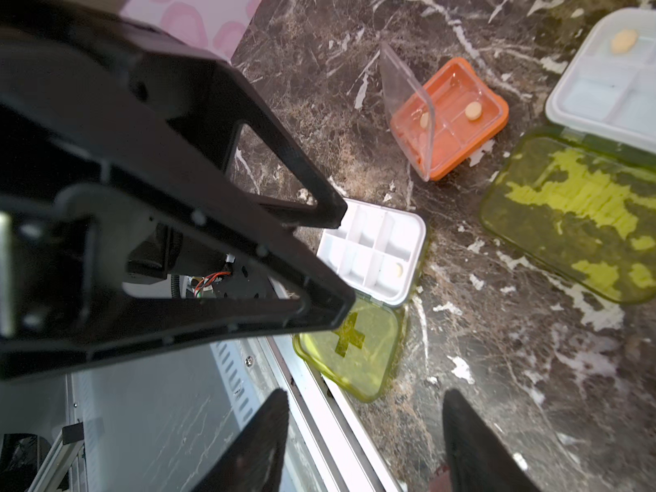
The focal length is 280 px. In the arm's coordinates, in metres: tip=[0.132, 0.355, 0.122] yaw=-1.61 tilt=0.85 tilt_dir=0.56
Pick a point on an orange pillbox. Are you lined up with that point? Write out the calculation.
Orange pillbox: pixel (448, 119)
Going straight down, the gripper lands at: (453, 357)
Gap right in the picture ≈ 0.009 m
Gap up in the picture ≈ 0.161 m
Picture right, in the arm's axes = (cos(yaw), sin(yaw)) = (cos(-1.61), sin(-1.61)) = (-0.039, -0.999)
Picture up, in the arm's axes = (-sin(yaw), cos(yaw)) = (0.999, -0.039)
Move = gap right × picture right + gap up × picture up = 0.009 × (-0.039, -0.999) + 0.161 × (0.999, -0.039) = (0.160, -0.015) m
Goal = tip + move = (0.132, 0.355) + (0.160, -0.015) = (0.292, 0.340) m
Distance to move = √(0.160² + (-0.015)²) = 0.161 m
Lined up (within 0.02 m)? 0.161 ≥ 0.02, so no
